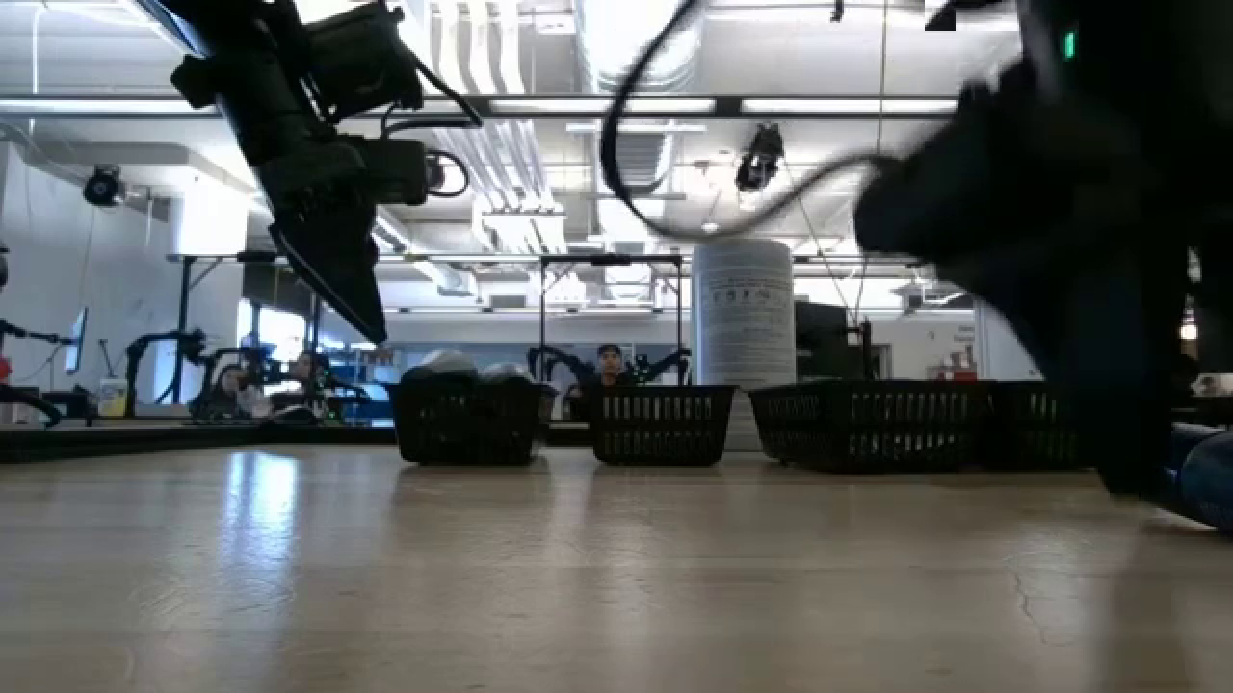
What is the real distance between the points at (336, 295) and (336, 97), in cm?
14.2
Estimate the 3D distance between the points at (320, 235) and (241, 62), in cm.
13.3
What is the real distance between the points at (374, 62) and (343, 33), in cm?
2.7
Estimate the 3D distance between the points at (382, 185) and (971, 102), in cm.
40.2
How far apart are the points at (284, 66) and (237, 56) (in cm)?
2.7
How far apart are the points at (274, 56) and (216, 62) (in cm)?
3.5
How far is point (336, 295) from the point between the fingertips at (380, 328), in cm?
5.2
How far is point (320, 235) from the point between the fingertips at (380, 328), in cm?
7.4
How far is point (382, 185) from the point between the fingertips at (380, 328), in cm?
10.5
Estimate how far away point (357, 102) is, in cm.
45.3
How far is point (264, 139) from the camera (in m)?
0.413
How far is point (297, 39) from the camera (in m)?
0.448
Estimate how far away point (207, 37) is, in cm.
42.7
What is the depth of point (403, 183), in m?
0.456
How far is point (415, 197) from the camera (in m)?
0.481
